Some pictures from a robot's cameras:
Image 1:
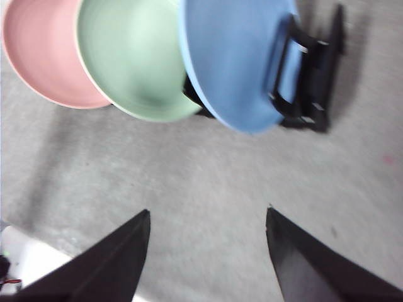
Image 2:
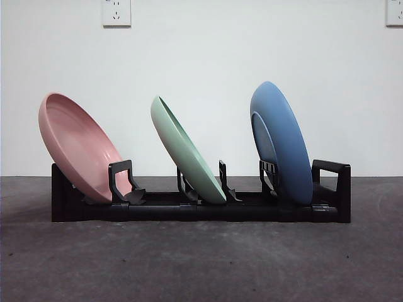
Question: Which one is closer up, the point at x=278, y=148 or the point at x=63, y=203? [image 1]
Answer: point at x=278, y=148

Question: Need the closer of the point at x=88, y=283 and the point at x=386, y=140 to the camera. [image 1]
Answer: point at x=88, y=283

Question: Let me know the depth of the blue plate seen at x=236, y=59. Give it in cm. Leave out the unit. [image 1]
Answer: 32.0

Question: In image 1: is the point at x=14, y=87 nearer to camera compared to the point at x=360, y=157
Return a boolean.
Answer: False

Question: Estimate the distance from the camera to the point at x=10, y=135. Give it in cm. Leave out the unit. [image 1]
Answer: 62.5

